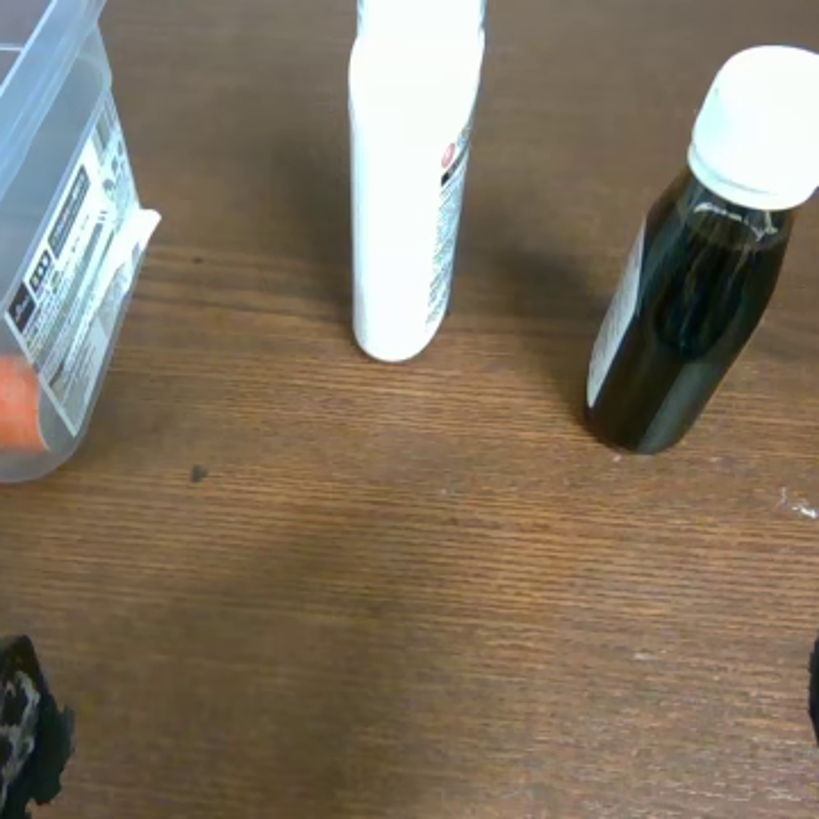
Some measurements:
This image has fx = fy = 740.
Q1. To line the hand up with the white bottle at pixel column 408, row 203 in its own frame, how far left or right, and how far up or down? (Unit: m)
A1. 0.002m right; 0.039m up

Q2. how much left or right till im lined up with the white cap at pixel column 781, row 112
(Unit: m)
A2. 0.077m right

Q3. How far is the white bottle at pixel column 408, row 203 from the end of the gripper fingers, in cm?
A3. 13.1cm

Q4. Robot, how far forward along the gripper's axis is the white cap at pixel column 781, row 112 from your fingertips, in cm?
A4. 8.9cm

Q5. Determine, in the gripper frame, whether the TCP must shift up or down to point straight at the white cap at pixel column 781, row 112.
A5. up

